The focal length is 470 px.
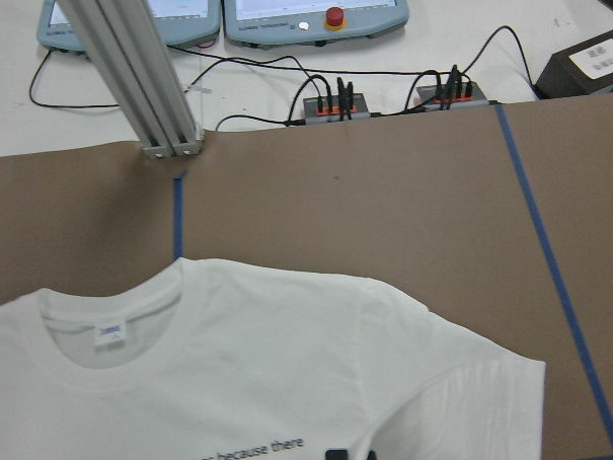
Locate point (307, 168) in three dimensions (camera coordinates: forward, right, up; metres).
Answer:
(0.553, 0.001, 0.073)

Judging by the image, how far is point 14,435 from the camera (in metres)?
0.440

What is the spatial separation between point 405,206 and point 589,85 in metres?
0.343

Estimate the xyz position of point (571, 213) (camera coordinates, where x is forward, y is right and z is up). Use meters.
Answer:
(0.520, 0.296, 0.019)

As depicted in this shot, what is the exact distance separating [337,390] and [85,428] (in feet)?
0.782

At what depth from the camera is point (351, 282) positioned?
49.1 cm

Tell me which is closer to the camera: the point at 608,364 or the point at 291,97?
the point at 608,364

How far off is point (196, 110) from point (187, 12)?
176 millimetres

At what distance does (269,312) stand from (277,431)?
4.41 inches

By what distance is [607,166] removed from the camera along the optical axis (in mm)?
543

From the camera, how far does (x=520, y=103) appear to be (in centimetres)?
58.3

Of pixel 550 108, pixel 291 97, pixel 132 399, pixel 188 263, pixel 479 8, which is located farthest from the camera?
pixel 479 8

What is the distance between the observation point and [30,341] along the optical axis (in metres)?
0.475

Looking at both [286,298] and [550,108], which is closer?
[286,298]

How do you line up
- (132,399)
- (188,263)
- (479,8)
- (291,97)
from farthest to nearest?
1. (479,8)
2. (291,97)
3. (188,263)
4. (132,399)

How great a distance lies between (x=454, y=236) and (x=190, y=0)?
586 mm

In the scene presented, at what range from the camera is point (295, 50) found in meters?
0.764

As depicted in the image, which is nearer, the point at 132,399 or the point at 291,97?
the point at 132,399

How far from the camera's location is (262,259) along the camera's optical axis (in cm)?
50.8

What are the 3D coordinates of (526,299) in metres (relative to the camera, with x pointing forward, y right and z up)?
(0.482, 0.227, -0.072)

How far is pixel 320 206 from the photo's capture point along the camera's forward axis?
533 millimetres

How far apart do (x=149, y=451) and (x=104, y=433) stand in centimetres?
4.7

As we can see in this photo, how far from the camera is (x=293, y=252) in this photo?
0.510m
